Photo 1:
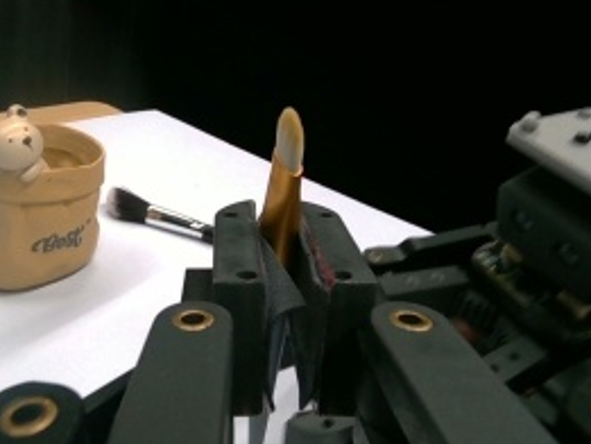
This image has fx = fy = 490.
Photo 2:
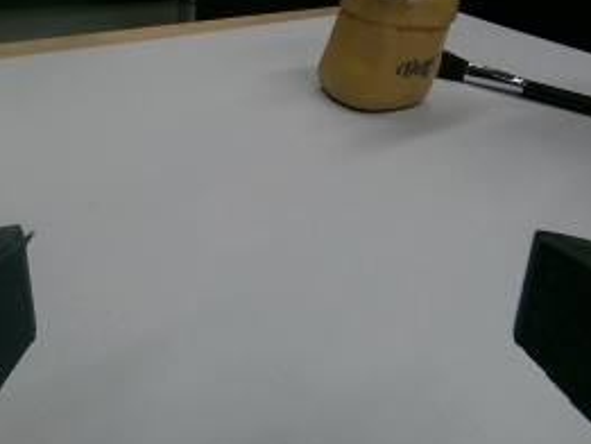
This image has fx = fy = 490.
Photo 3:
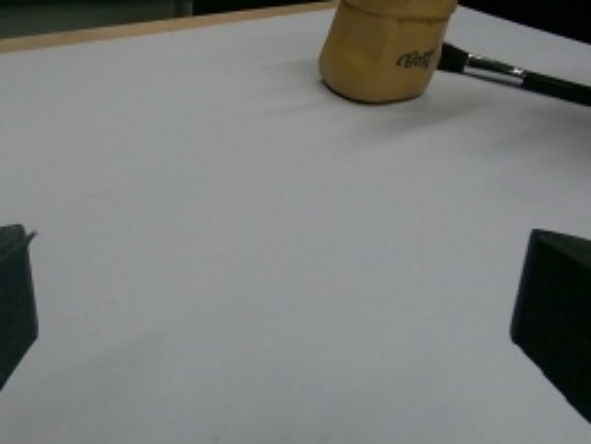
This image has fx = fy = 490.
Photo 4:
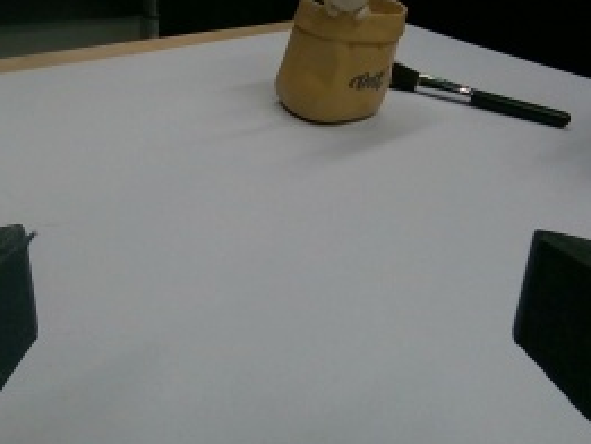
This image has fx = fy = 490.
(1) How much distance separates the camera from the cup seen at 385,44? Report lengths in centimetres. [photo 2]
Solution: 32.7
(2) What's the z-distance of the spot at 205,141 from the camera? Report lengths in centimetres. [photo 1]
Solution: 56.2
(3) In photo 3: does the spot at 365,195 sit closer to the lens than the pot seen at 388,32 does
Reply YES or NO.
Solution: YES
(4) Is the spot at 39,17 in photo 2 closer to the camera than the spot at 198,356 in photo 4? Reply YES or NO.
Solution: NO
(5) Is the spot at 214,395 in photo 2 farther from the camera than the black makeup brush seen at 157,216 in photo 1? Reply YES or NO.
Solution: NO
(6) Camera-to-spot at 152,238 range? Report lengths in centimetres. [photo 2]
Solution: 21.2
